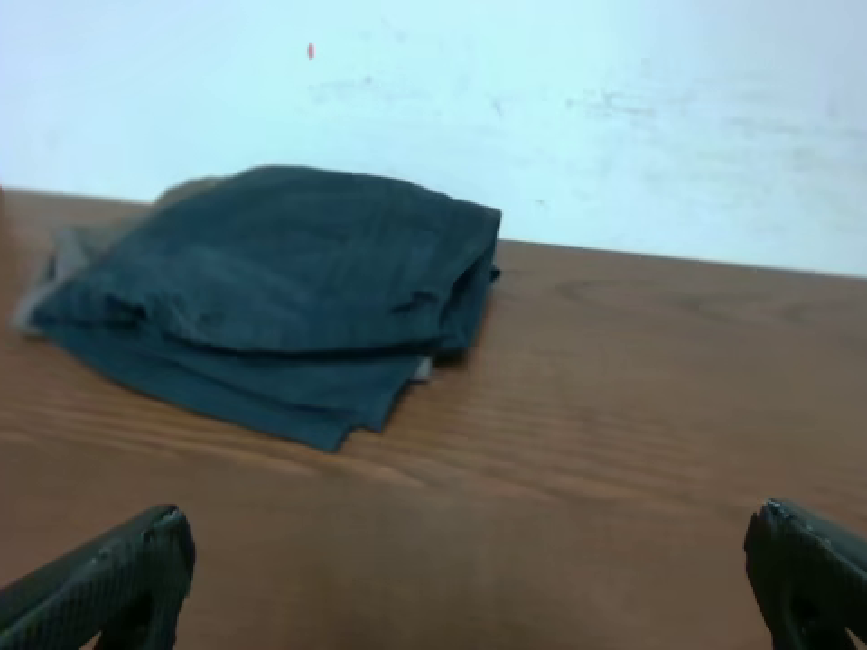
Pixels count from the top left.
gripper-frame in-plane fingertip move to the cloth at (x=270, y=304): left 126 mm / down 76 mm
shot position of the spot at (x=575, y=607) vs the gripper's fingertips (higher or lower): lower
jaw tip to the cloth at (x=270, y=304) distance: 301 mm
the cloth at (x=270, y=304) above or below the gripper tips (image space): above
